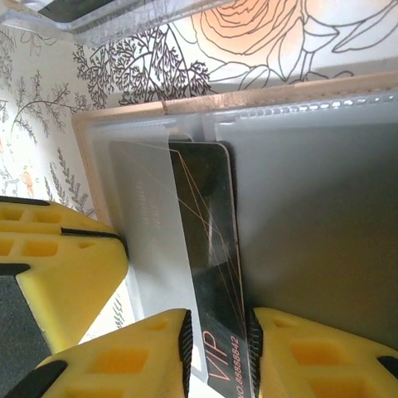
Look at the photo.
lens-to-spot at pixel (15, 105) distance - 211 mm
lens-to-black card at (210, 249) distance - 90 mm
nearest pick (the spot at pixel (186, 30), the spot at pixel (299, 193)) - the spot at pixel (299, 193)
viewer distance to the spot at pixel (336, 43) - 62 mm
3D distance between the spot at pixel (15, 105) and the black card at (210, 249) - 184 mm
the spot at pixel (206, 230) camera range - 89 mm
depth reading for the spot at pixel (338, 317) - 70 mm
